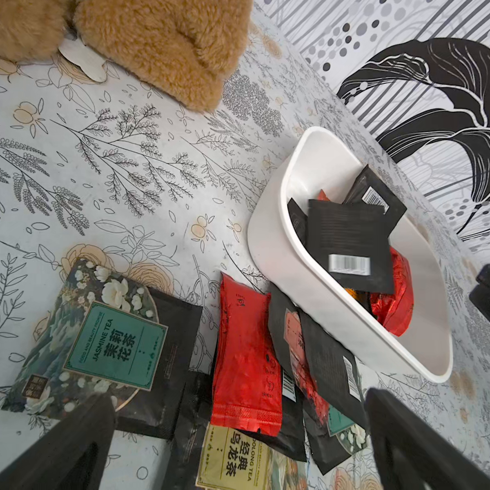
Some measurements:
Query: Left or right of the claw is the barcode at (x=345, y=264)?
Result: right
Query: State the up/down offset of the white plastic rectangular storage box at (x=320, y=165) from the gripper's pointing line in the gripper's own frame.
Result: up by 0.9 in
Query: Right or left: which way to slide the gripper toward the shiny red sachet at (x=391, y=307)?
Result: right
Query: If the gripper were to line up with the white plastic rectangular storage box at (x=320, y=165), would it shift left or right?
Result: right
Query: Along the tool's pointing axis, how far past the tip is the barcode at (x=345, y=264)?
Result: approx. 5.9 in
